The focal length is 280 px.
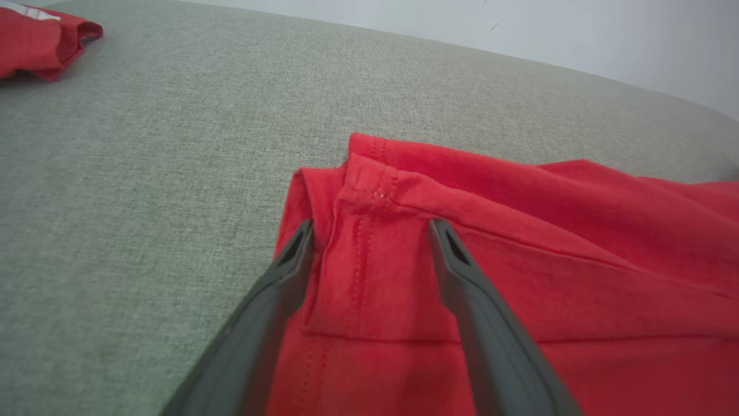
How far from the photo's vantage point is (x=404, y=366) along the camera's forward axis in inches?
3.79

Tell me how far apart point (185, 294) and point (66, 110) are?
0.13 metres

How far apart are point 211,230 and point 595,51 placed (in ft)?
2.38

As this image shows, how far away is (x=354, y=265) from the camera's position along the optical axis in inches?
4.19

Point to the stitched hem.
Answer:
(370, 196)

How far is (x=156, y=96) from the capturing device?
0.16 m

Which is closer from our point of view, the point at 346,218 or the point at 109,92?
the point at 346,218

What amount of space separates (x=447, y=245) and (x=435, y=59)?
0.23 metres

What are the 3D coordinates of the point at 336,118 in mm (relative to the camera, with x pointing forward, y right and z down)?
(170, -18, -49)

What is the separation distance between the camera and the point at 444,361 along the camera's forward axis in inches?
3.85

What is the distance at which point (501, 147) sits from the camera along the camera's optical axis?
0.572ft

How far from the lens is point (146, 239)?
110mm

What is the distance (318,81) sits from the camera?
0.20 meters

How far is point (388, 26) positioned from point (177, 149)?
1.526ft

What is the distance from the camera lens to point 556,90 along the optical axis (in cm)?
25.4

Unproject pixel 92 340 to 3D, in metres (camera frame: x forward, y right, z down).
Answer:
(0.089, -0.092, 0.046)

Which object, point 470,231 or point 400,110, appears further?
point 400,110

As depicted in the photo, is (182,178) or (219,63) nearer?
(182,178)
